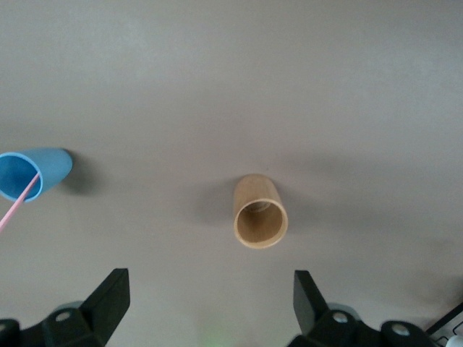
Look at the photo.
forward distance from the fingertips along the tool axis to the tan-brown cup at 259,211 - 0.37 m
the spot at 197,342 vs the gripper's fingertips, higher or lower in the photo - lower
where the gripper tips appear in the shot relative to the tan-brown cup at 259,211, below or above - below
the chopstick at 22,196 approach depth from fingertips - 0.27 m
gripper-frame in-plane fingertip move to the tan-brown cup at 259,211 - 0.06 m right, 0.05 m down
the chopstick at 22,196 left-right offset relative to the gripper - 0.31 m left
